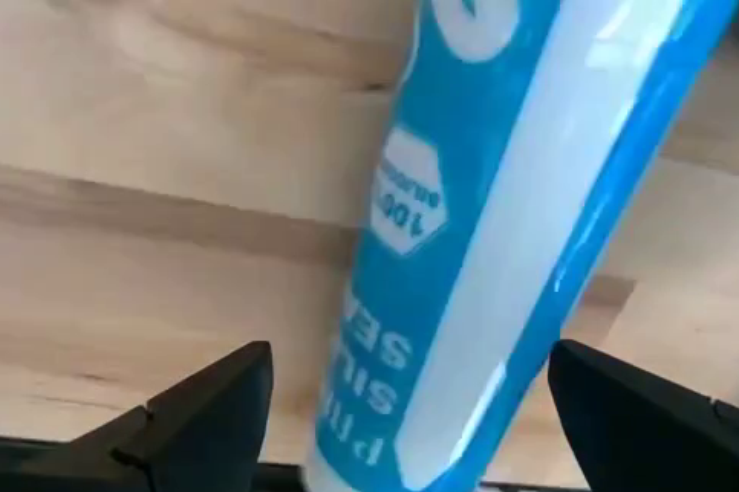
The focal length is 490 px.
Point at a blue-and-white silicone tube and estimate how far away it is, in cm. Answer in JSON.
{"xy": [517, 245], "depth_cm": 7.9}
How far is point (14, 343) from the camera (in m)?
0.136
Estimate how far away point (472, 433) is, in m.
0.100
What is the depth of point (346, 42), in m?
0.102
